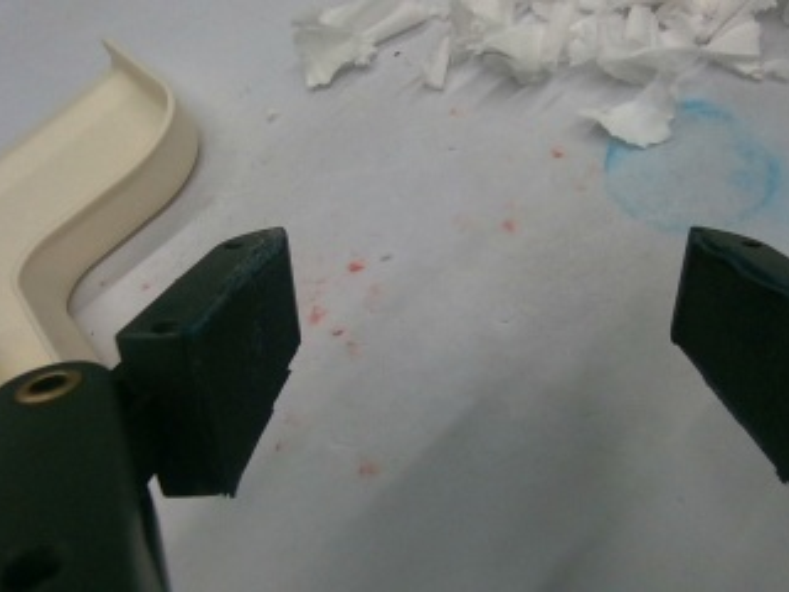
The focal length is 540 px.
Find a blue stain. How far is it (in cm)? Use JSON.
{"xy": [703, 178], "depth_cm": 14.5}
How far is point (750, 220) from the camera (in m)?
0.136
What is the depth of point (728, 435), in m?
0.112
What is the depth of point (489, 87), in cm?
18.2
